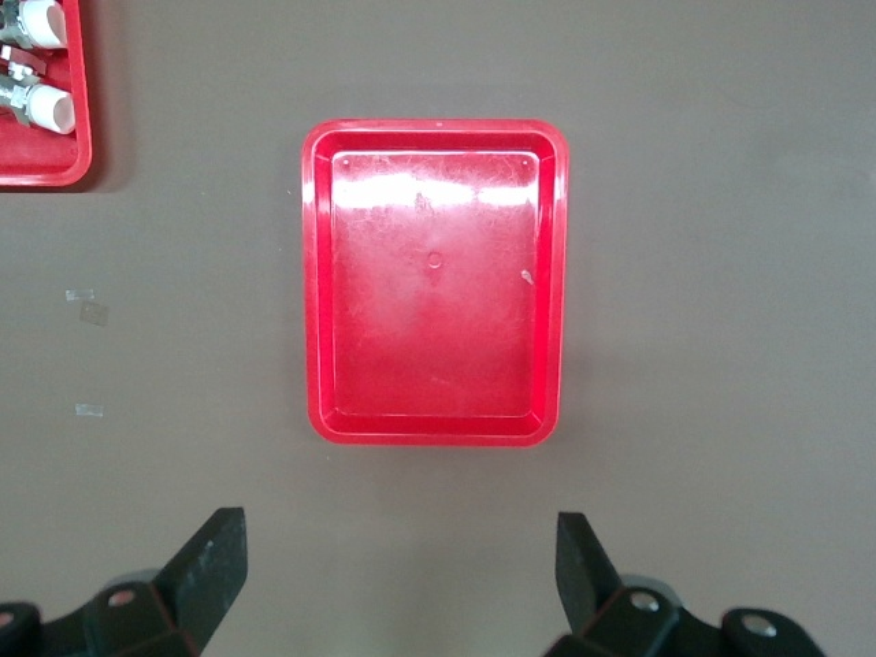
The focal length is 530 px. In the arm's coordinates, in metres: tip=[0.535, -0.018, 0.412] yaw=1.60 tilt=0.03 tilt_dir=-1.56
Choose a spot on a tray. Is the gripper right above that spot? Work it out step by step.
Tray: pixel (435, 218)
Where the gripper would land: (440, 341)
Offset right in the image: about -0.002 m
Offset up in the image: about 0.131 m
Image right, in the arm's axes = (cos(yaw), sin(yaw)) = (cos(1.60), sin(1.60)) = (-0.029, 1.000)
Image up, in the arm's axes = (-sin(yaw), cos(yaw)) = (-1.000, -0.029)
Move = offset right * image right + offset up * image up = -0.002 * (-0.029, 1.000) + 0.131 * (-1.000, -0.029) = (-0.131, -0.006) m
New position = tip + move = (0.535, -0.018) + (-0.131, -0.006) = (0.404, -0.024) m
Length of the move = sqrt((-0.131)^2 + (-0.006)^2) = 0.131 m
Lined up (within 0.02 m)? 0.131 >= 0.02, so no
